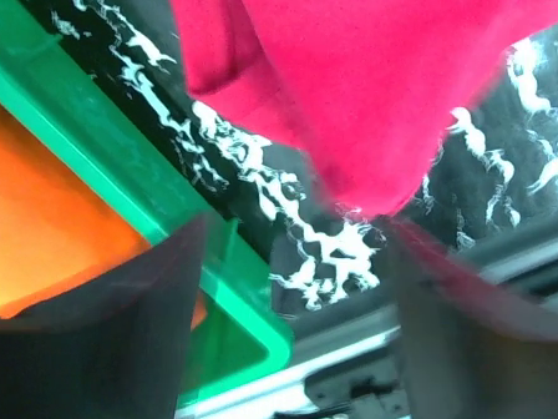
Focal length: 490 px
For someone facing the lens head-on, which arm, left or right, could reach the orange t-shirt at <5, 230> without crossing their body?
right
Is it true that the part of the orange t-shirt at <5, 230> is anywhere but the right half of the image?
yes
